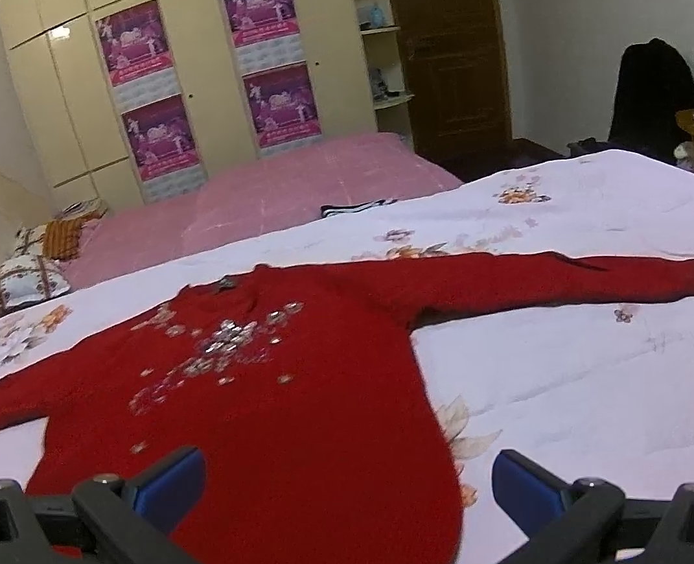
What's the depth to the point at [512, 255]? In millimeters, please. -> 603 millimeters
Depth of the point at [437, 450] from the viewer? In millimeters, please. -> 350 millimeters
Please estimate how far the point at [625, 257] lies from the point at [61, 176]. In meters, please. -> 2.98 meters
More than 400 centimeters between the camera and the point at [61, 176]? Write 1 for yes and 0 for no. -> 0
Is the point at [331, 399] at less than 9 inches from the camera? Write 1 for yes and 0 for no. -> 0
